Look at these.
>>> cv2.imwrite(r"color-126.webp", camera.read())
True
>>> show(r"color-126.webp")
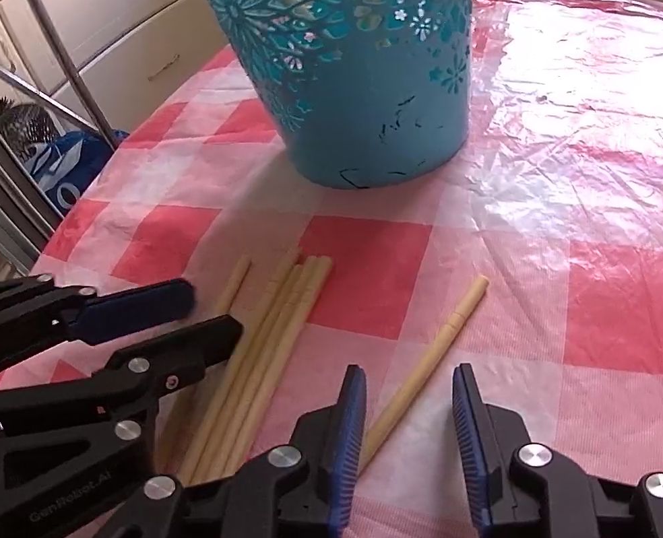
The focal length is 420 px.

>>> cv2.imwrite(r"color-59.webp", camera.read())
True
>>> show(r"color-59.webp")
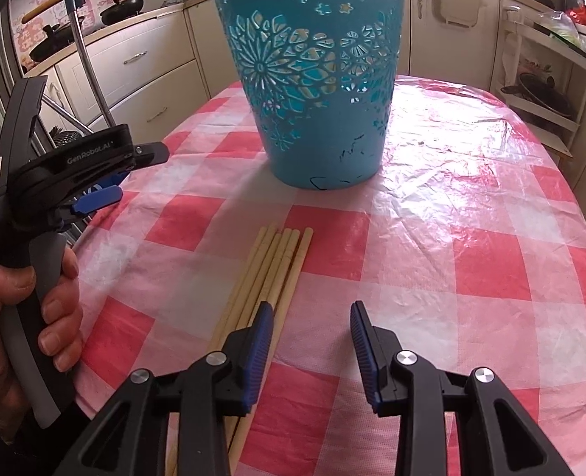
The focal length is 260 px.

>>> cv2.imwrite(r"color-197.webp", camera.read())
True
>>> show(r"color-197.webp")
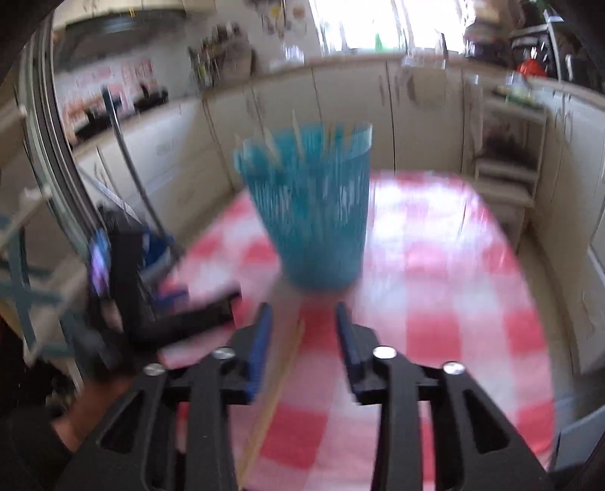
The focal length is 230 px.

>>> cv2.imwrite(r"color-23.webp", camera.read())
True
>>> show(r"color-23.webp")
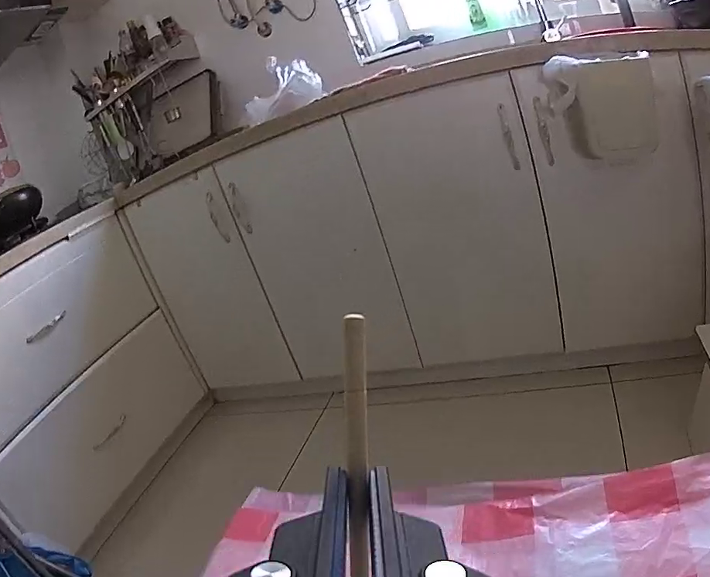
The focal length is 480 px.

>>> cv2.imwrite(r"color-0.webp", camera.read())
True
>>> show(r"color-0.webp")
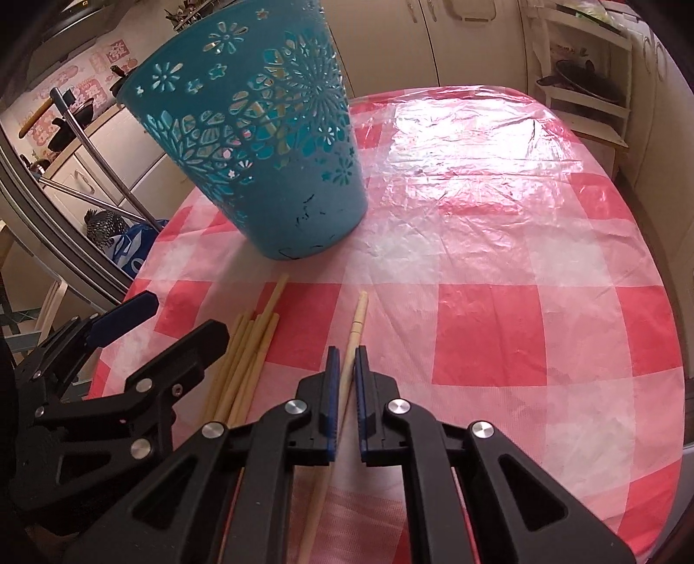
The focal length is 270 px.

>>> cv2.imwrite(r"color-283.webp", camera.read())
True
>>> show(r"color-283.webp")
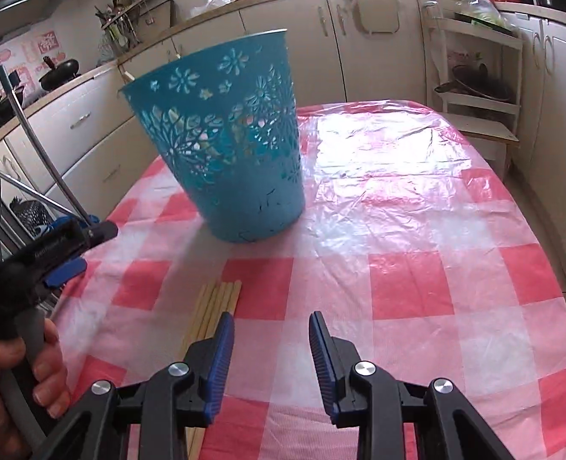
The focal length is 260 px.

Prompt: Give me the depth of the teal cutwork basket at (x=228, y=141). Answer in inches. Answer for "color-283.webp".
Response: 6.2 inches.

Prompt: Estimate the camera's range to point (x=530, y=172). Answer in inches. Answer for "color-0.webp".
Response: Its depth is about 6.4 inches.

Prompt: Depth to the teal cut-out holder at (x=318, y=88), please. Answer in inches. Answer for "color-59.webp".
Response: It's 5.2 inches away.

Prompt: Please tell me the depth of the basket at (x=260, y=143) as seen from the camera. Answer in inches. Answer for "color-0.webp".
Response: The basket at (x=260, y=143) sits about 4.2 inches away.

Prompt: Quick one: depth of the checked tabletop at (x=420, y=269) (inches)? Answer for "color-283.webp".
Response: Estimated at 6.6 inches.

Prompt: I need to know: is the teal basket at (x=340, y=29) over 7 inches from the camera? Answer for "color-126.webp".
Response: no

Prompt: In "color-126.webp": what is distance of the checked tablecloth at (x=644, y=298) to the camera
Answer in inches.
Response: 4.6 inches from the camera.

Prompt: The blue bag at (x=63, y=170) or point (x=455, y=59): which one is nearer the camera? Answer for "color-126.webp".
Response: It's point (x=455, y=59).

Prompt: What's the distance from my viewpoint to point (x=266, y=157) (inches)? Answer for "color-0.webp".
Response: 4.5 inches from the camera.

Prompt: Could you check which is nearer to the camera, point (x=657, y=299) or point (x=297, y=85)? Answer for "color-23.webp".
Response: Point (x=657, y=299) is nearer the lens.

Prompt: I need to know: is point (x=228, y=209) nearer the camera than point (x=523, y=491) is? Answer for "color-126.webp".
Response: no

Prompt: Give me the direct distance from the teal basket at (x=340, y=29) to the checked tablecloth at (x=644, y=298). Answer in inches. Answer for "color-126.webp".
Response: It's about 5.7 inches.

